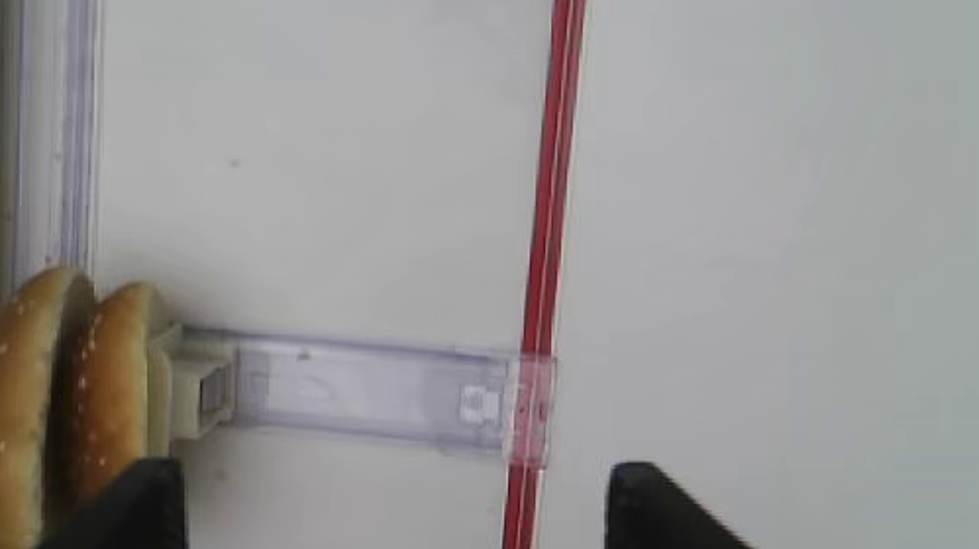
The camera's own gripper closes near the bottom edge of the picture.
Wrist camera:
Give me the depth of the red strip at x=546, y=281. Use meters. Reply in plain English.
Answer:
The distance between the camera and the red strip at x=546, y=281 comes out to 0.326 m.
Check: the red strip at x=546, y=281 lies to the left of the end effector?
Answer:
no
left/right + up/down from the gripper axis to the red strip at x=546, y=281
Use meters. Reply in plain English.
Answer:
To line the gripper up with the red strip at x=546, y=281 in its own frame, it should move 0.052 m to the right and 0.049 m down.
